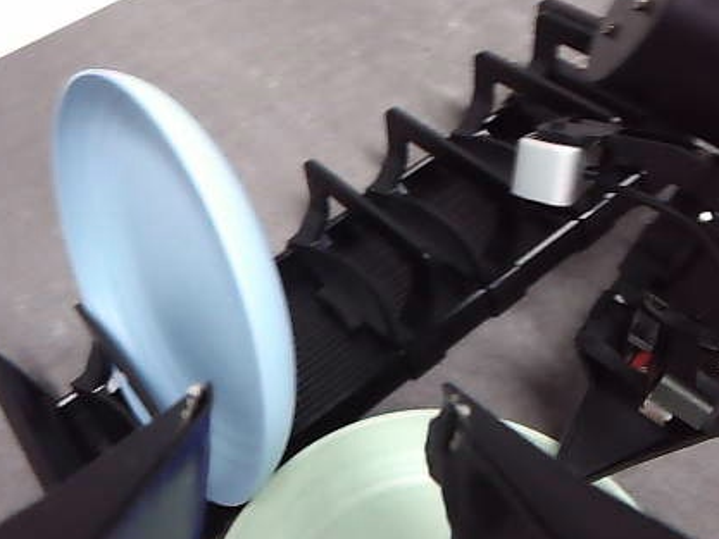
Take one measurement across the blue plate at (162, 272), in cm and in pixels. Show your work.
True span ~ 19.1 cm
Opposite edges: (83, 72), (268, 476)
Span in the image = sqrt((268 - 83)**2 + (476 - 72)**2) = 444 px
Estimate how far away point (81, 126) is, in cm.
38.7
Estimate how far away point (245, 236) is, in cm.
28.0
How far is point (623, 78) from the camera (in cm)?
25.3
